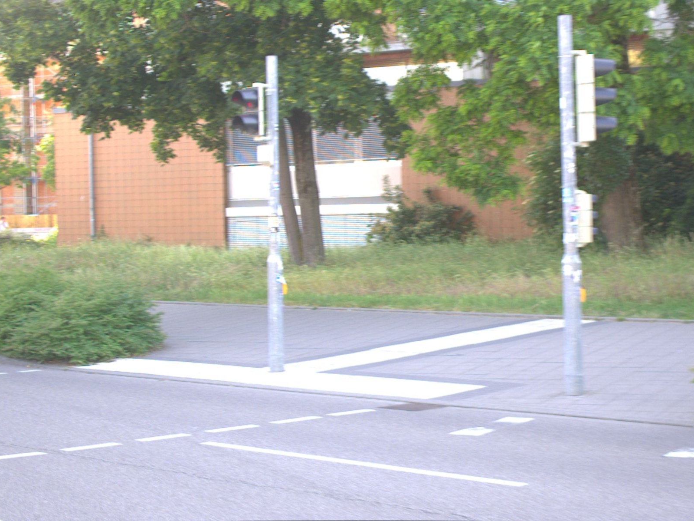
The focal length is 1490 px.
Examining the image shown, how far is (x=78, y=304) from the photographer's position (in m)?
18.7

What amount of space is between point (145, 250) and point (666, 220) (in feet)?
41.6

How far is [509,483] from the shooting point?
9496 millimetres

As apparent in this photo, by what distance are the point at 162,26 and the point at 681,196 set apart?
13795mm

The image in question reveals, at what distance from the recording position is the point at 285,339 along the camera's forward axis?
796 inches

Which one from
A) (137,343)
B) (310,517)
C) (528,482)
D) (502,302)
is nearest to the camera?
(310,517)

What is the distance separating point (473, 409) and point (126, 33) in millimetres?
14755

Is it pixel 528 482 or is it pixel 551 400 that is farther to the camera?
pixel 551 400

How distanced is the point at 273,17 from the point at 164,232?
23022 millimetres

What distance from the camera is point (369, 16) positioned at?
73.6 feet

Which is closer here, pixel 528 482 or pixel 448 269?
pixel 528 482

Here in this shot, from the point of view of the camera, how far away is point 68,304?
1871 cm

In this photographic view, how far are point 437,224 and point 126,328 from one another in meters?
19.8

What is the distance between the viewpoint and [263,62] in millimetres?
24193

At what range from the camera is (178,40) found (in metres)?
24.9

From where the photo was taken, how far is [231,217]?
43.2 meters

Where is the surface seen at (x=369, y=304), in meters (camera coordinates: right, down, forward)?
(0.37, 0.69, 23.80)

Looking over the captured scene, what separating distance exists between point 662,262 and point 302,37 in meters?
7.21

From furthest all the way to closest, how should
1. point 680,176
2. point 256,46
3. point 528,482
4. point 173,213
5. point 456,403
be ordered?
1. point 173,213
2. point 680,176
3. point 256,46
4. point 456,403
5. point 528,482

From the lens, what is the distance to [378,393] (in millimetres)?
14848

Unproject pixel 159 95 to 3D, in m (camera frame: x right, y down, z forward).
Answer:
(-3.84, -3.35, 30.42)

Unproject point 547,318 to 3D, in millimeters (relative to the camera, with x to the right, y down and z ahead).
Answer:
(2832, 810, 20984)

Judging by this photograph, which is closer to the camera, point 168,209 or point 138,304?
point 138,304
